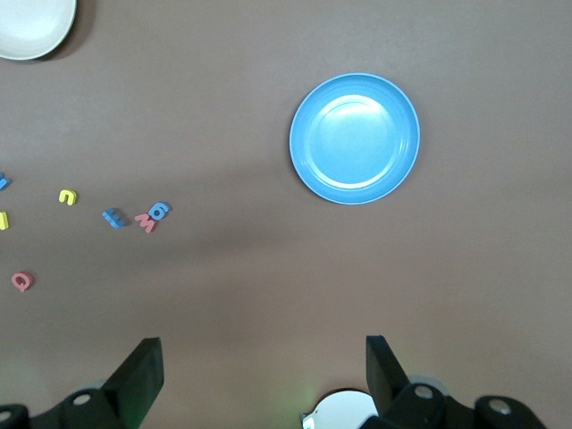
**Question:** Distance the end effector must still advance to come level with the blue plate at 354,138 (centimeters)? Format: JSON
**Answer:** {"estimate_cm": 40}

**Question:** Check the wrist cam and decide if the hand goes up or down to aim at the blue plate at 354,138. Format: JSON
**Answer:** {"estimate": "up"}

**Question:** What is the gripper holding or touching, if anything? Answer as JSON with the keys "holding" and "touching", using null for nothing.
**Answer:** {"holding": null, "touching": null}

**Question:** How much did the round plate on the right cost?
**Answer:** I can't tell the plate's price from the photo.

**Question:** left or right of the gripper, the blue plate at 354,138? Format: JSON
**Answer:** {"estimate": "right"}

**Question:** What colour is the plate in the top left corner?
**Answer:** White

